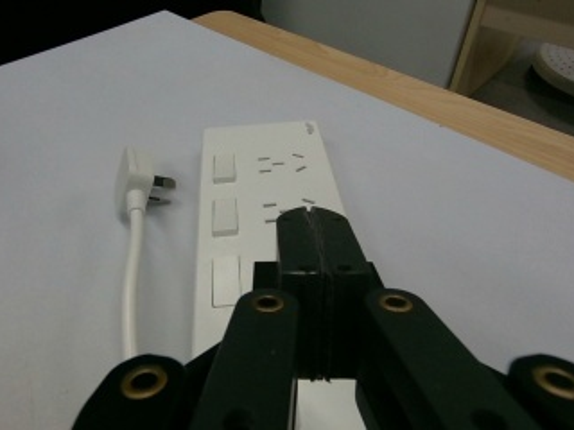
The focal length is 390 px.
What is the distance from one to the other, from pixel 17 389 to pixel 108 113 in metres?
0.244

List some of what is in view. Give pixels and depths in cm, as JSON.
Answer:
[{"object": "plug", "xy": [140, 185], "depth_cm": 23.8}, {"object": "power strip", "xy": [255, 215], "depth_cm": 22.5}]

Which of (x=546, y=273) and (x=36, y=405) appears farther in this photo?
(x=546, y=273)

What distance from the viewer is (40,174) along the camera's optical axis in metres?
0.289

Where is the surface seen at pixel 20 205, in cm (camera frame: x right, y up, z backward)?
(-18.7, 0.7, -26.6)

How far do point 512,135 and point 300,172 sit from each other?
8.86 inches

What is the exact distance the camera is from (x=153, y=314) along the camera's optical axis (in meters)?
0.208

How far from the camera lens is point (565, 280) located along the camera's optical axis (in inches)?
8.81

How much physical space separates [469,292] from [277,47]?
382 mm

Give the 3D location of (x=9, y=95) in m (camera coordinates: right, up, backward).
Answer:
(-0.271, 0.117, -0.370)

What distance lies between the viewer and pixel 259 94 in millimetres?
367

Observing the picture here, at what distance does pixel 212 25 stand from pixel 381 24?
1.048 m

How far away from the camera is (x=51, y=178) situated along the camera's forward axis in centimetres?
28.6

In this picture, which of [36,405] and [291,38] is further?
[291,38]

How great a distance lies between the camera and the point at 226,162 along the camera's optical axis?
0.843 feet

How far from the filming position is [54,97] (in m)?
0.368

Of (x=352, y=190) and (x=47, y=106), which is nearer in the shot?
(x=352, y=190)

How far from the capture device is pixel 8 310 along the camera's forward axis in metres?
0.209
